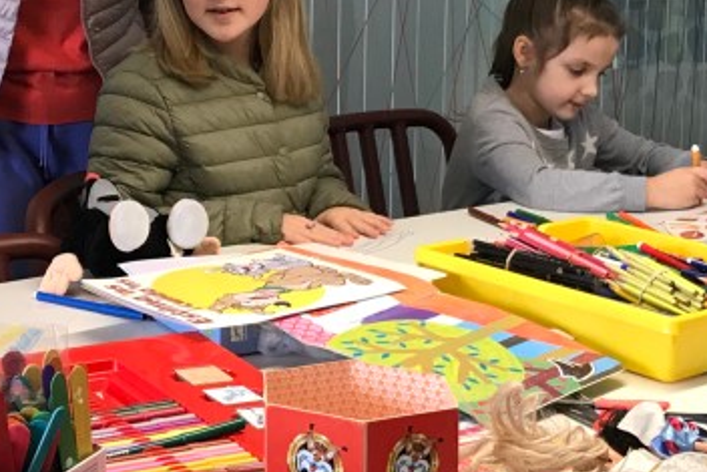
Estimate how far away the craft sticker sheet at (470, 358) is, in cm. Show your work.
Edge pixels: (277, 324), (619, 369)
Real size across the line of sight: about 33.2 cm
Size in the image = sqrt((619 - 277)^2 + (369 - 324)^2) = 345 px
Focal length: about 1450 px
Distance from the camera = focal length * real size / size in the image = 1450 * 33.2 / 345 = 139.5 cm
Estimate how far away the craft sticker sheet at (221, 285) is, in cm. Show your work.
Edge pixels: (112, 301), (385, 277)
Real size across the line of sight: about 29.8 cm
Size in the image = sqrt((385 - 112)^2 + (301 - 277)^2) = 274 px
Distance from the camera = focal length * real size / size in the image = 1450 * 29.8 / 274 = 157.7 cm
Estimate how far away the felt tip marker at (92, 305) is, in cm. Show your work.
Edge pixels: (35, 294), (150, 317)
Real size across the line of sight: about 13.1 cm
Size in the image = sqrt((150 - 35)^2 + (317 - 294)^2) = 117 px
Distance from the camera = focal length * real size / size in the image = 1450 * 13.1 / 117 = 162.4 cm
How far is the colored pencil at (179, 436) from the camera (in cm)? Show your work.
Edge pixels: (109, 456), (247, 422)
Real size across the line of sight: about 11.7 cm
Size in the image = sqrt((247 - 109)^2 + (456 - 422)^2) = 142 px
Distance from the camera = focal length * real size / size in the image = 1450 * 11.7 / 142 = 119.5 cm
